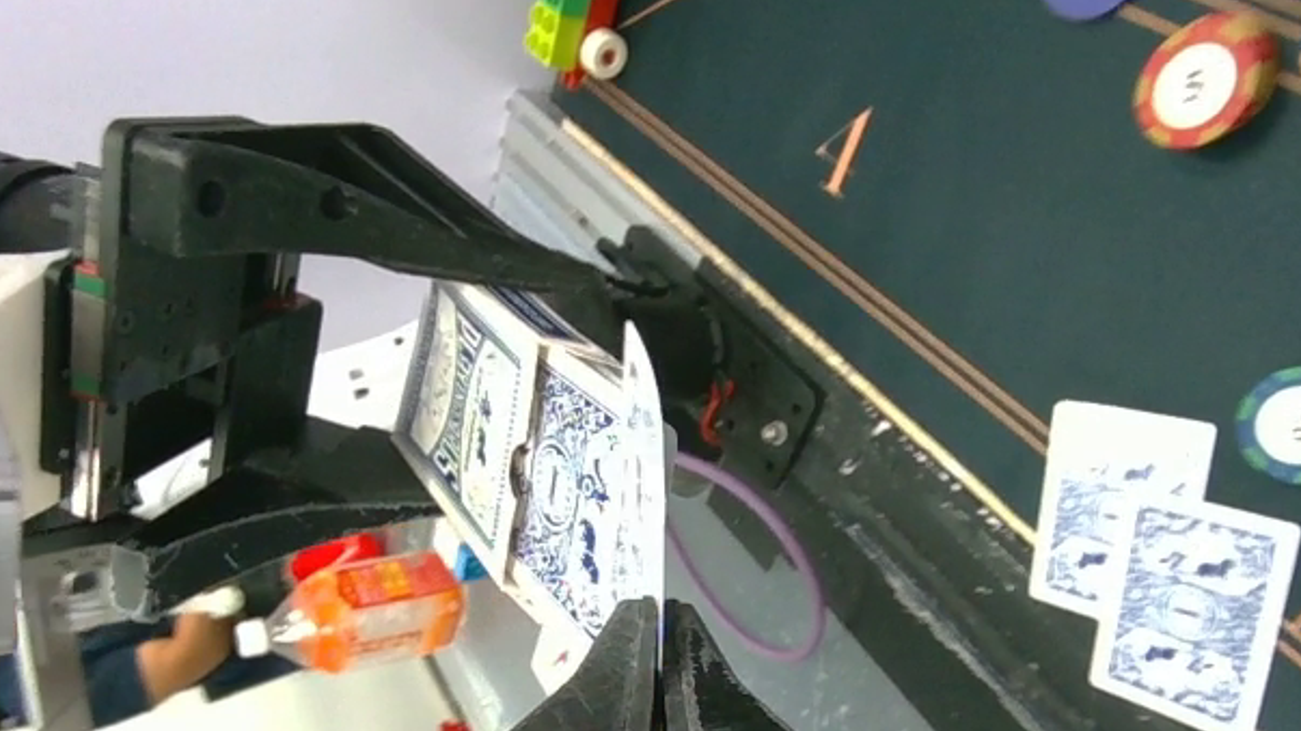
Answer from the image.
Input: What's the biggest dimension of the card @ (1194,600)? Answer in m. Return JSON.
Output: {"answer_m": 0.088}
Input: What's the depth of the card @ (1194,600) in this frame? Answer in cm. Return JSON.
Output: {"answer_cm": 35.9}
